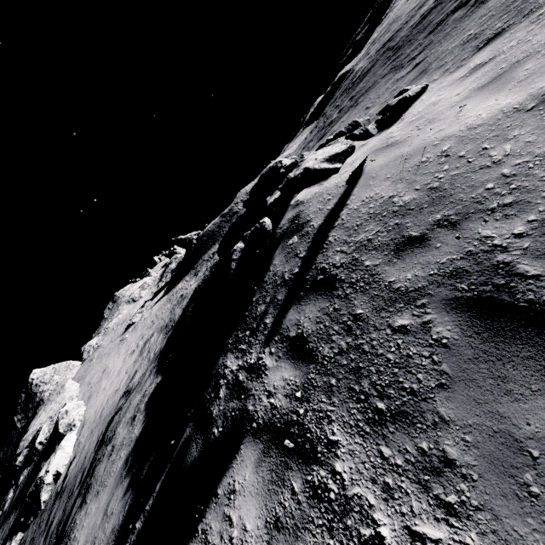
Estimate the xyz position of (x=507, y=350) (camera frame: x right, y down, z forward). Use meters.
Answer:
(1.81, 0.60, 2.10)

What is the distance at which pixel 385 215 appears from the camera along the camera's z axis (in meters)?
3.99

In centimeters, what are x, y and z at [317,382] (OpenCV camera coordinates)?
(54, 134, 331)

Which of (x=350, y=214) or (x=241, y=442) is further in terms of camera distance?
(x=350, y=214)

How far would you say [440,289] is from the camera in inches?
109

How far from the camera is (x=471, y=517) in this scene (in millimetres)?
1784

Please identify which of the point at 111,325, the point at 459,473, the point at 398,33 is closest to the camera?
the point at 459,473

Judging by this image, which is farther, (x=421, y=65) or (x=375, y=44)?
(x=375, y=44)

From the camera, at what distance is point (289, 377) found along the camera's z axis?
3.67 meters

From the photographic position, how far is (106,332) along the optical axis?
4781 cm

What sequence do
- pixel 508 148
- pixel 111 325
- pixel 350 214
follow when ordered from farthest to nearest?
pixel 111 325
pixel 350 214
pixel 508 148

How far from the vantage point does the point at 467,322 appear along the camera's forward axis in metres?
2.41

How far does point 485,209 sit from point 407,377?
6.36ft

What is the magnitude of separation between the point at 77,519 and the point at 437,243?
10.1 metres

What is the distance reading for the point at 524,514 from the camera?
1631 mm

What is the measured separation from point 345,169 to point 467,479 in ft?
18.6

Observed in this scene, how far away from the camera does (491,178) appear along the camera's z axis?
299 centimetres

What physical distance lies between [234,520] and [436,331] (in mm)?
2805

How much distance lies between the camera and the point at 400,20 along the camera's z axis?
56.7ft

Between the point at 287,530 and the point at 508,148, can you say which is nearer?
the point at 287,530

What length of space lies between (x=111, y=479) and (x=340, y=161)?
28.8ft

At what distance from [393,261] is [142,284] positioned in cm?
5849

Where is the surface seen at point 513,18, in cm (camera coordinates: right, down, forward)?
(446, -471, 505)
